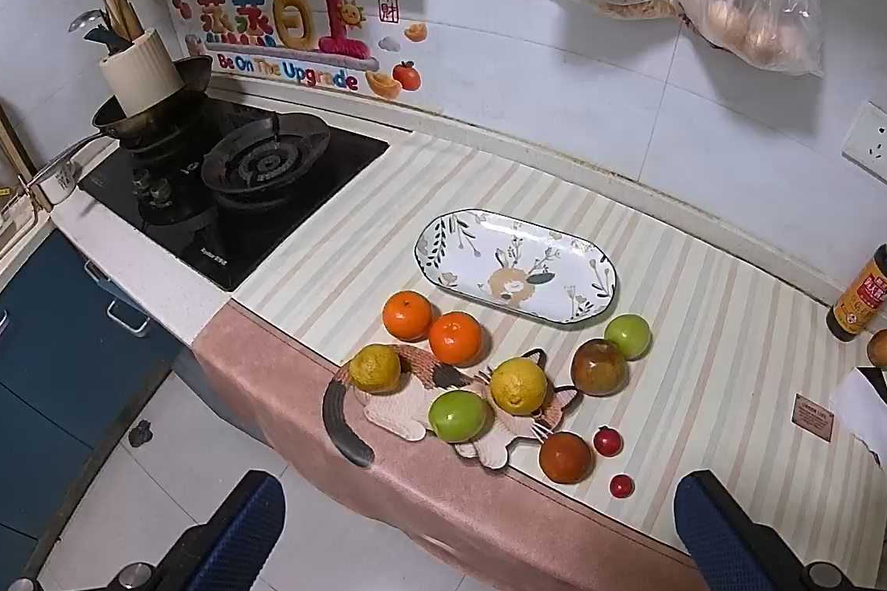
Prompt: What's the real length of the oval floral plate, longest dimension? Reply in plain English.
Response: The actual length of the oval floral plate is close to 11.0 in.

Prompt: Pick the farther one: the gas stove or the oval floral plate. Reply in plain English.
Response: Of the pair the gas stove and the oval floral plate, the one farther out is the gas stove.

